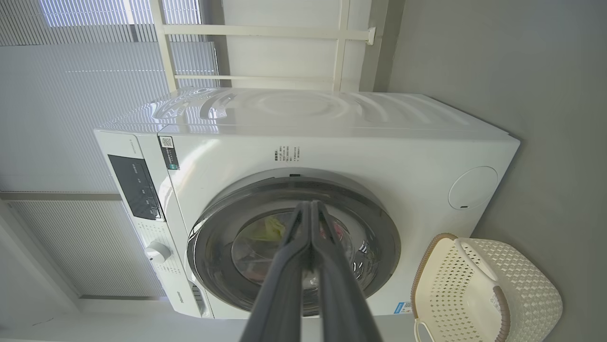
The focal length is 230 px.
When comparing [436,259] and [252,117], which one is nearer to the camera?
[252,117]

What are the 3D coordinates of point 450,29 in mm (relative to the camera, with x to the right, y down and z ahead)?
(419, -393, 639)

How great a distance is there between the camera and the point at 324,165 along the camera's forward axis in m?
0.419

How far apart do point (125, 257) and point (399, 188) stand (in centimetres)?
185.1

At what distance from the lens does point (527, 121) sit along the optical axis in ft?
1.381

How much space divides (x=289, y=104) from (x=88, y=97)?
3.765 feet

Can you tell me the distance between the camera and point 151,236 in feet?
1.676

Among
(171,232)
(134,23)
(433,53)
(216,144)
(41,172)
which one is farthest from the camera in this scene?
(41,172)

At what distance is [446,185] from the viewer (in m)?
0.457

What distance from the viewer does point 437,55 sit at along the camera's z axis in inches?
27.76

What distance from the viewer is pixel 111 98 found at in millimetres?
1093

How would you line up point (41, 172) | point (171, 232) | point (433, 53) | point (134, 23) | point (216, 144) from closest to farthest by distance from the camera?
point (216, 144) < point (171, 232) < point (433, 53) < point (134, 23) < point (41, 172)

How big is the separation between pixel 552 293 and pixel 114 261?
2120mm

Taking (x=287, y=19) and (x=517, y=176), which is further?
(x=287, y=19)

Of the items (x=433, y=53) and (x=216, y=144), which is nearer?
(x=216, y=144)

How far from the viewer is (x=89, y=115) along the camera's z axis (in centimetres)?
112.2

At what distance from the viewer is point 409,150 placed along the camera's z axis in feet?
1.341

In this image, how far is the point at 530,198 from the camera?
0.418 metres

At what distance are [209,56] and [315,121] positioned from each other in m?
0.813

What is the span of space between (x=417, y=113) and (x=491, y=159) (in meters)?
0.166

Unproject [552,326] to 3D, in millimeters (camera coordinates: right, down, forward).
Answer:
(391, 244, 333)

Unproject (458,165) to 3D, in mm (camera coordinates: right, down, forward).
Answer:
(293, -8, 431)

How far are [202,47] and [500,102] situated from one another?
1057mm
